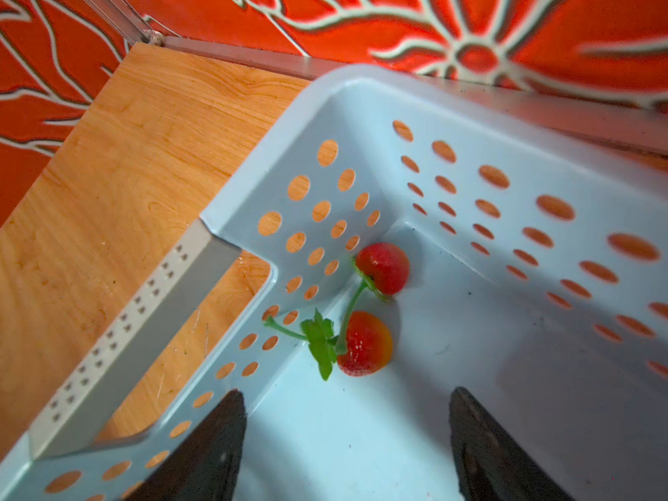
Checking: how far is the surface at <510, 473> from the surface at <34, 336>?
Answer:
38.5cm
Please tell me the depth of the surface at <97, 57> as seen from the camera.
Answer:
44.3cm
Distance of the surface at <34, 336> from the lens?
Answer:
27.8cm
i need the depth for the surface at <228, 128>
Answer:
26.1cm
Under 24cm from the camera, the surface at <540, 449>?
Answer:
yes
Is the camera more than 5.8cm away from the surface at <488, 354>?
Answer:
yes
